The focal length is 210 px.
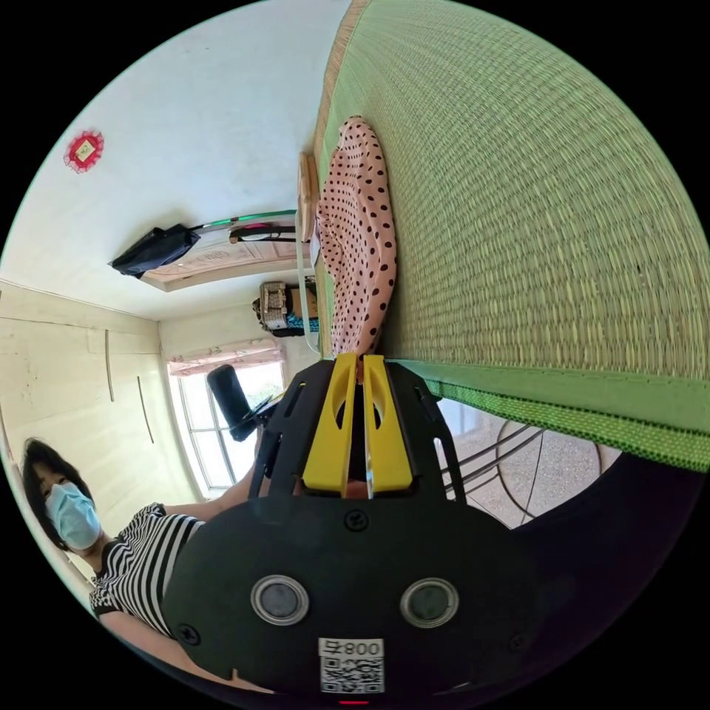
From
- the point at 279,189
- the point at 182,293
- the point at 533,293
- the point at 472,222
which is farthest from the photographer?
the point at 182,293

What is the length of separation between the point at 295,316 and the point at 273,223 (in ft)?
4.40

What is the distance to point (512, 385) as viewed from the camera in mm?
87

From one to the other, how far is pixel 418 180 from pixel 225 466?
14.446 ft

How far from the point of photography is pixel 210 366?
2738 millimetres

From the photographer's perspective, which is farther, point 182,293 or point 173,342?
point 173,342

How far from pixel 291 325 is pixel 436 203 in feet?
8.74

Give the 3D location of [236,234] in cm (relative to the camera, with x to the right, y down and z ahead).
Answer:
(-86.9, -90.7, 117.1)

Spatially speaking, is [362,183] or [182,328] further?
[182,328]

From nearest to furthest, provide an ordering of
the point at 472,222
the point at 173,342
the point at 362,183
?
the point at 472,222 < the point at 362,183 < the point at 173,342

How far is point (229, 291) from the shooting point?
2277mm

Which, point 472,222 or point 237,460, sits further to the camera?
point 237,460

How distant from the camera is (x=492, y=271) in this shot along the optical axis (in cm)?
9.2

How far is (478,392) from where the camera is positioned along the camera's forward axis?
4.51 inches

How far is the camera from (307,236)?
0.96m

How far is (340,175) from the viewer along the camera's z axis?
0.933ft

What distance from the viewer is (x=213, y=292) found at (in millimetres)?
2191

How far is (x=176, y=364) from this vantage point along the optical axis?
8.582 ft

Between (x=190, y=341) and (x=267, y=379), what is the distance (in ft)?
4.82

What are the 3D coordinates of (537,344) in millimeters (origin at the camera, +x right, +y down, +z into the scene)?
(82, -8, 73)

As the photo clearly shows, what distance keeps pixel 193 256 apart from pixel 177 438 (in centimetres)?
313.0

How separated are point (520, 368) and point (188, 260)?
232.8 centimetres

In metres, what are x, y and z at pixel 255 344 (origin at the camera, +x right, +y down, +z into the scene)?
(-1.516, -0.257, 2.856)
